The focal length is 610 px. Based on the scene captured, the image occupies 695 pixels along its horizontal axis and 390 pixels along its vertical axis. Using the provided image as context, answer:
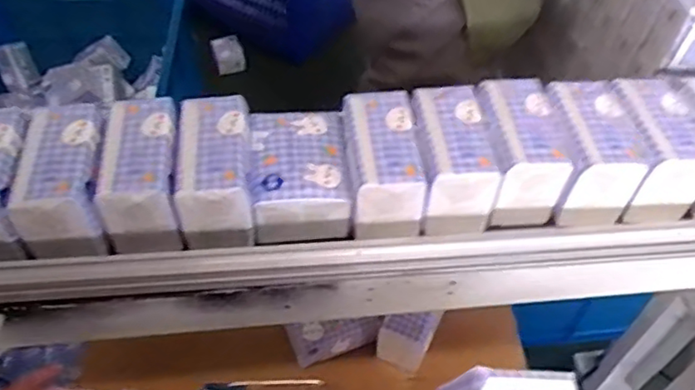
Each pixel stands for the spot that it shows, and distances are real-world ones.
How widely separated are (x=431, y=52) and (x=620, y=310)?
84.3 cm

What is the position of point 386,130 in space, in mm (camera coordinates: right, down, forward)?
(36, -60, 569)

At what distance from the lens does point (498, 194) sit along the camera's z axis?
1.842ft

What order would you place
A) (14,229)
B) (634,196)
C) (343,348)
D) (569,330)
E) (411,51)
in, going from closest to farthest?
(14,229), (634,196), (343,348), (411,51), (569,330)

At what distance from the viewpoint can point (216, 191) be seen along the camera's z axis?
0.509 meters

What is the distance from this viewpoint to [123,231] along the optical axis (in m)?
0.538

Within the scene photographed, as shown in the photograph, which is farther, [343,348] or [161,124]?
[343,348]

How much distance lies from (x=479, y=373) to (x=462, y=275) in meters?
0.159

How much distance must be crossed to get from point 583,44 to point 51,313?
2.799 ft

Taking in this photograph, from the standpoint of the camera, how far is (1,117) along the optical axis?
56.0cm

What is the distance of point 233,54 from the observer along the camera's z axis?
2074mm

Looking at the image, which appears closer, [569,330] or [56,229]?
[56,229]

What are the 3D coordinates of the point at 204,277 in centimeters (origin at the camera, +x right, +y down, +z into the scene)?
(-12.5, 7.2, 53.0)

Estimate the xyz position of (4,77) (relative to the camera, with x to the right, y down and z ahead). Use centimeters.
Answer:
(-96.4, -33.1, 171.5)

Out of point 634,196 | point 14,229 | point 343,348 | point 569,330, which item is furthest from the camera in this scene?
point 569,330

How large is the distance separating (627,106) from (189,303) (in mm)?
462

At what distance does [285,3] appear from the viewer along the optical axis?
2028 mm

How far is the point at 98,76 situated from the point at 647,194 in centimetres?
143.7

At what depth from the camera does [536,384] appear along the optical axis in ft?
1.433

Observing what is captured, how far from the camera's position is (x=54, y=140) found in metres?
0.545

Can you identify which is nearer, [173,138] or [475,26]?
[173,138]

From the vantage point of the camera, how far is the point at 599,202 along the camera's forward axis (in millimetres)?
576

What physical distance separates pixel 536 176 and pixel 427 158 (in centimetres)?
9.9
